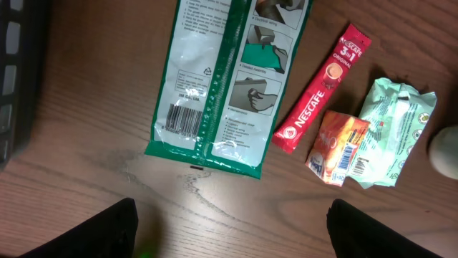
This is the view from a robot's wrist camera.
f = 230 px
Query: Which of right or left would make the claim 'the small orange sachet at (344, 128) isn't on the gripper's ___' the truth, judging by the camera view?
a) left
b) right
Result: a) left
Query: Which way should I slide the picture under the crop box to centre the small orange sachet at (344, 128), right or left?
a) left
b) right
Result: a) left
